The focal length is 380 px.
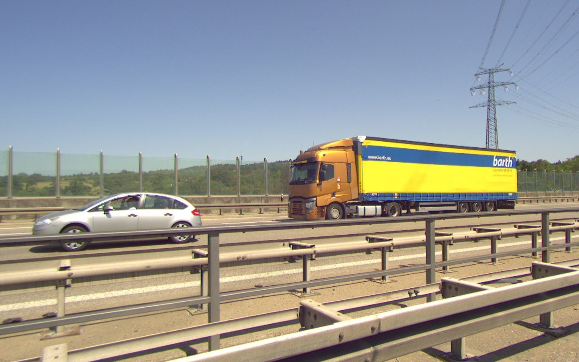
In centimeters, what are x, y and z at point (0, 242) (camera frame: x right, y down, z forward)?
(-791, 164, 1067)

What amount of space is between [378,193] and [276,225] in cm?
670

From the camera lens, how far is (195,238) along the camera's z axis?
11.3 metres

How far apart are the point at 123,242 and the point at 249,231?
3.56 meters

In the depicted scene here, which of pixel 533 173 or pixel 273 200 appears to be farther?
pixel 533 173

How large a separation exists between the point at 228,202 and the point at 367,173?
8813mm

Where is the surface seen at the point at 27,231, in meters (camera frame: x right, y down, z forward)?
(-9.37, 1.73, 13.93)

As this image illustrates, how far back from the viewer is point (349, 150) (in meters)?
18.9

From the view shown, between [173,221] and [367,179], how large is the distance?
10953mm

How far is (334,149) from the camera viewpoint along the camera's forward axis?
1988 centimetres

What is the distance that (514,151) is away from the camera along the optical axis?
25.6m

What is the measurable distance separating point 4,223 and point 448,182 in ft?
74.7

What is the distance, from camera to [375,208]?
19.5 meters

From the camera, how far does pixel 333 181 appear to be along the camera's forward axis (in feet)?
61.5

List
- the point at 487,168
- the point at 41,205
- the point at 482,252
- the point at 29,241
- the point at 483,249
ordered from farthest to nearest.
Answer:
1. the point at 487,168
2. the point at 41,205
3. the point at 29,241
4. the point at 483,249
5. the point at 482,252

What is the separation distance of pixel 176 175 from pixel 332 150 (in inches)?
380

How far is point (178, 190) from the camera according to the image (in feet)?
76.0

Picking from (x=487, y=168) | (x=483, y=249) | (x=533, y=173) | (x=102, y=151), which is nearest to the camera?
(x=483, y=249)

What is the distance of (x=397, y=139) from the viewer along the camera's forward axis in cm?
2012

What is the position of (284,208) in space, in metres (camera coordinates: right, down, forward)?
(-0.31, 1.80, 26.34)

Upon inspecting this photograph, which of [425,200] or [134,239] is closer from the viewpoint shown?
[134,239]

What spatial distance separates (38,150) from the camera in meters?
19.8

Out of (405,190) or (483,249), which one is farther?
(405,190)
